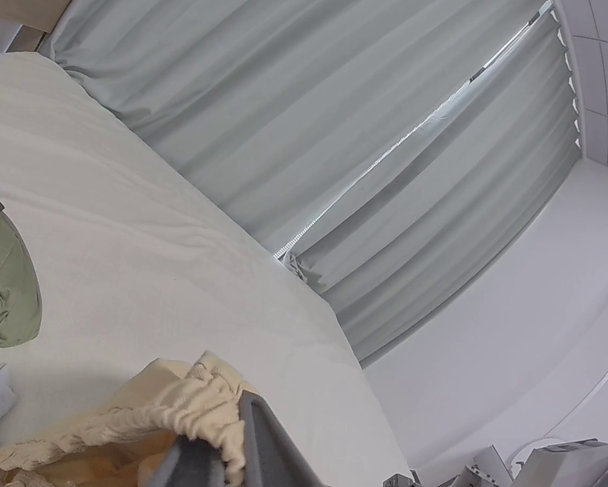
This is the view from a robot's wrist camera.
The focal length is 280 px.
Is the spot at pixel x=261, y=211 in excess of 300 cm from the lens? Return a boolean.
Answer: False
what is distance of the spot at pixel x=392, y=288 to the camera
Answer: 184 cm
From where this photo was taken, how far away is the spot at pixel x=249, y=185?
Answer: 122 cm
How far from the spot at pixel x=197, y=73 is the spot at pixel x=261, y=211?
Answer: 67 cm
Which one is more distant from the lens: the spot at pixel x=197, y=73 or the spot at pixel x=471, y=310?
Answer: The spot at pixel x=471, y=310
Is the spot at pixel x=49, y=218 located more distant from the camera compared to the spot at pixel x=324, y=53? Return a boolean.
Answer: False
